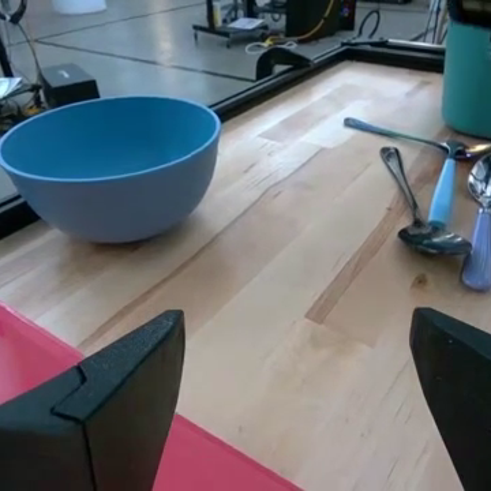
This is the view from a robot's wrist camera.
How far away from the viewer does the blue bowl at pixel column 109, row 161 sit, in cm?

~37.1 centimetres

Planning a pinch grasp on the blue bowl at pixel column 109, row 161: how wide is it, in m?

~0.126 metres

